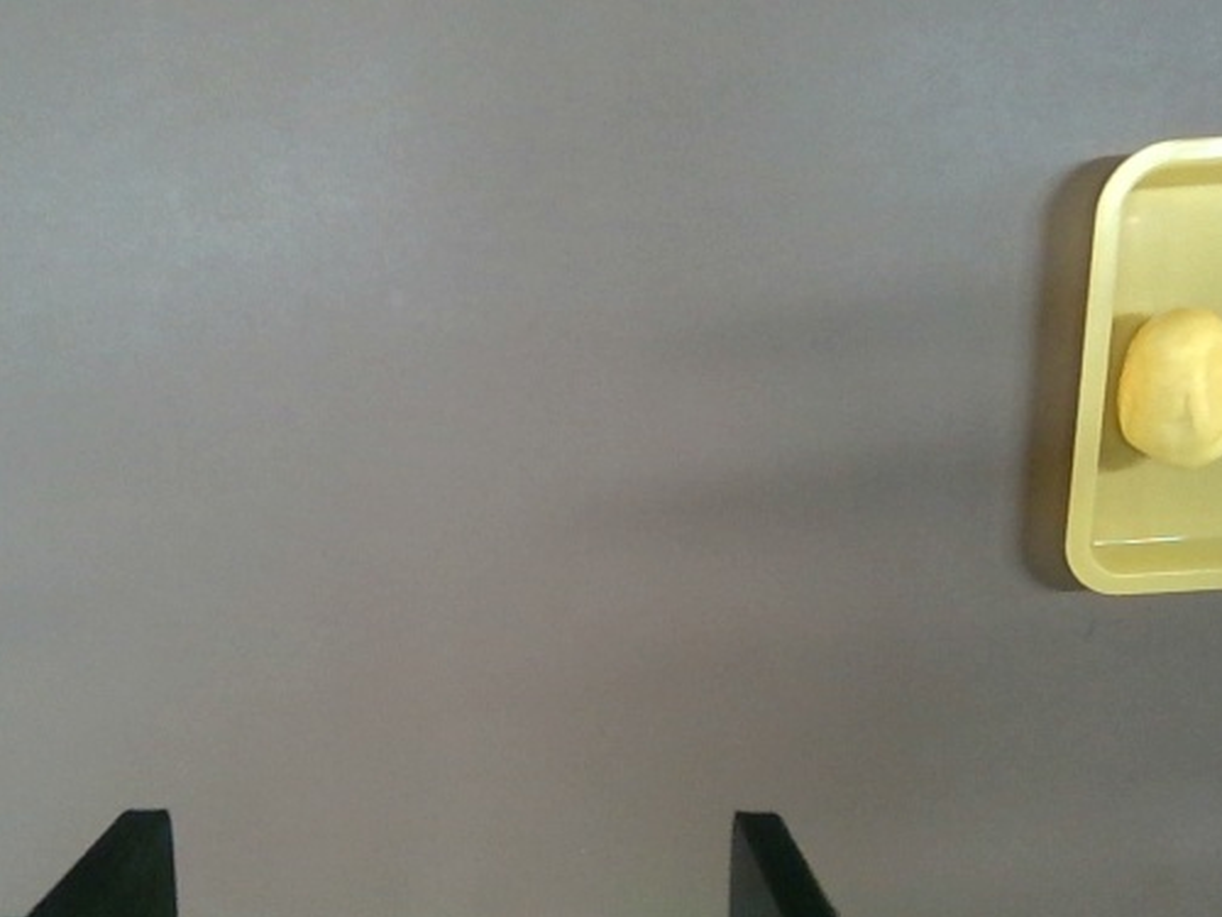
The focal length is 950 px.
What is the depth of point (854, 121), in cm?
53.3
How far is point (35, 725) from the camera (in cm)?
65.1
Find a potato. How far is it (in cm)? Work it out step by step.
Position in the image: (1184, 387)
Endpoints: (1163, 460), (1203, 312)
Span in pixels = sqrt((1203 - 1163)**2 + (460 - 312)**2) = 153 px
Actual span ~ 8.5 cm
Depth = focal length * actual span / span in pixels = 950 * 8.5 / 153 = 52.8 cm
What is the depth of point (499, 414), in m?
0.584
